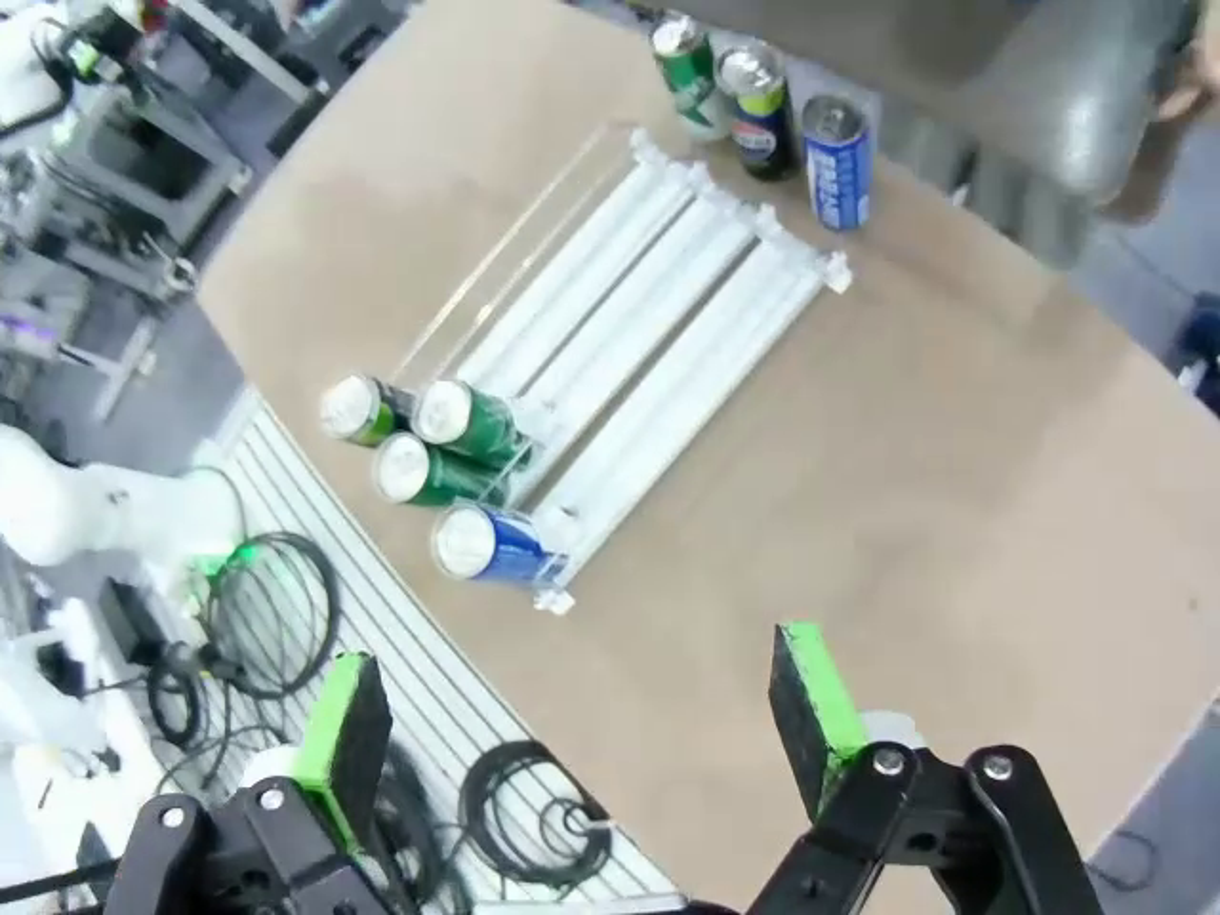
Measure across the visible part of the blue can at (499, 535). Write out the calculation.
Physical size ~ 4.8 cm
Endpoints: (496, 580), (502, 511)
Size in pixels = sqrt((502 - 496)**2 + (580 - 511)**2) = 69 px
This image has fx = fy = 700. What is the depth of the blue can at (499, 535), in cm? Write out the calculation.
Depth = focal length * physical size / size in pixels = 700 * 4.8 / 69 = 48.7 cm
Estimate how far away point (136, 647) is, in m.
0.885
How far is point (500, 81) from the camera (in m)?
0.710
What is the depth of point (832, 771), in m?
0.099
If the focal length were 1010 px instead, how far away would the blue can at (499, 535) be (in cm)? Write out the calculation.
Depth = focal length * physical size / size in pixels = 1010 * 4.8 / 69 = 70.3 cm
